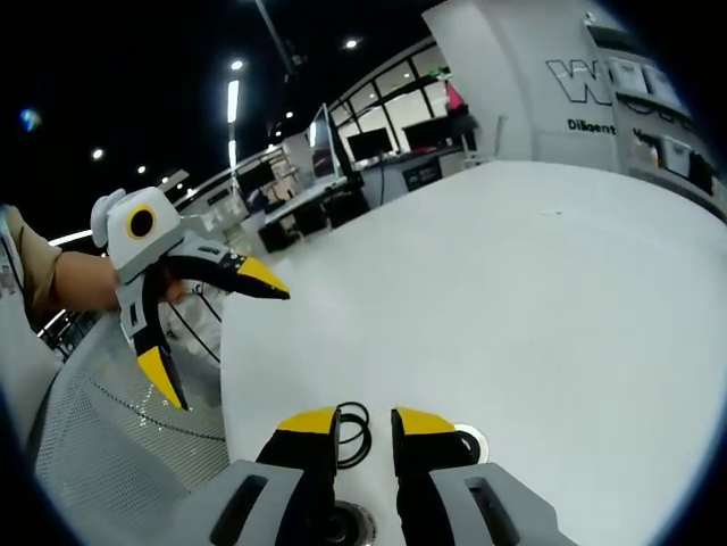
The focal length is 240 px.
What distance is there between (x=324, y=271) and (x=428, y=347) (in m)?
0.27

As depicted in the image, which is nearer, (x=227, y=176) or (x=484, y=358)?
(x=484, y=358)

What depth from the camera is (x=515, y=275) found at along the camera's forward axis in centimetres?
24.2

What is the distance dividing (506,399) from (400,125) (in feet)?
13.09

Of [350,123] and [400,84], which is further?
[350,123]

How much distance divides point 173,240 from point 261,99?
3979 mm

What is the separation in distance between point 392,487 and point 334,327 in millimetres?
194

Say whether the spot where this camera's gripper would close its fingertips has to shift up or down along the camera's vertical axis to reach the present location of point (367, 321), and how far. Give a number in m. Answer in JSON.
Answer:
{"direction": "up", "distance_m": 0.025}

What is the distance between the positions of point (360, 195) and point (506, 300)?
0.67 meters

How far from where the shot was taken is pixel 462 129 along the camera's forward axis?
5.702 feet

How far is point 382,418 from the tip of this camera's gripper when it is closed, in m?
0.06

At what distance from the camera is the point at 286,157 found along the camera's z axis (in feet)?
13.05

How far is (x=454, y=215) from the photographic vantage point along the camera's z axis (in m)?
0.45

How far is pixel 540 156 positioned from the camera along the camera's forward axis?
0.74 meters

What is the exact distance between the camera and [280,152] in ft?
13.18

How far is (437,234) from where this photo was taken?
1.298 ft

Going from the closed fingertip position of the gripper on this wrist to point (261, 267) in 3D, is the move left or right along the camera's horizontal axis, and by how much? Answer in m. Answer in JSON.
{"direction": "left", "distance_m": 0.091}

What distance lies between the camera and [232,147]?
3.29m

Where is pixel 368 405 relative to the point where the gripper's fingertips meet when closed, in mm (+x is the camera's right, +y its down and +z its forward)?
(-2, 33, 55)

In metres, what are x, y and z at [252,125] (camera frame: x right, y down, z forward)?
(-1.985, -2.861, 3.130)

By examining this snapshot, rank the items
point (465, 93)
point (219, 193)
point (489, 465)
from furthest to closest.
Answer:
point (219, 193), point (465, 93), point (489, 465)

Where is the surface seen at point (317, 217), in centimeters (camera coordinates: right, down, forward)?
(-63.7, -93.3, 299.5)

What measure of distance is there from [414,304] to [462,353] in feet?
0.30

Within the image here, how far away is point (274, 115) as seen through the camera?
613mm

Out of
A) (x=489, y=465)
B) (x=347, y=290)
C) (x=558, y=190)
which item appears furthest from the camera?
(x=558, y=190)

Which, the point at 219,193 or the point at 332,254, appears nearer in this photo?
the point at 332,254

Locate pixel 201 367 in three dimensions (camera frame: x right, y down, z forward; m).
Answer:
(-0.245, 0.117, 0.283)
